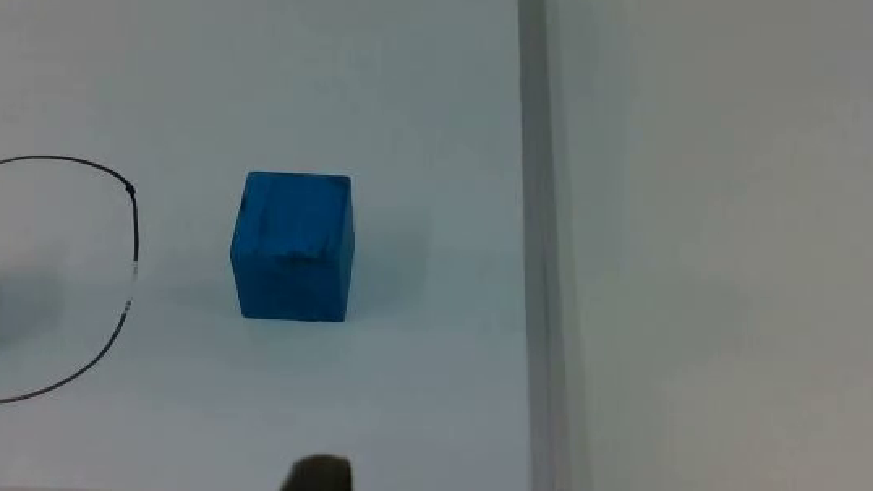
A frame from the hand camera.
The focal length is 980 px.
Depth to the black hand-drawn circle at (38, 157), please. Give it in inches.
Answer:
21.6
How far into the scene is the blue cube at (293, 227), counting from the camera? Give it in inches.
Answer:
17.3
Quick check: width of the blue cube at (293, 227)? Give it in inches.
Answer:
2.3
